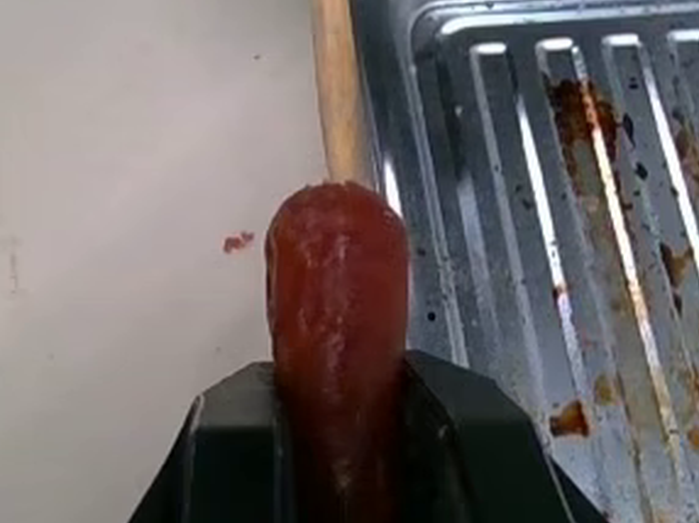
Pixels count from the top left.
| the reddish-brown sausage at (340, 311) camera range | 3.4 in |
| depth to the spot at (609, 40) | 7.7 in |
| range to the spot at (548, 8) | 7.7 in |
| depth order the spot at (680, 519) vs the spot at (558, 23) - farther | the spot at (558, 23) |
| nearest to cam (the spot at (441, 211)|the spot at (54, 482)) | the spot at (54, 482) |
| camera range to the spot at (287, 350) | 3.4 in |
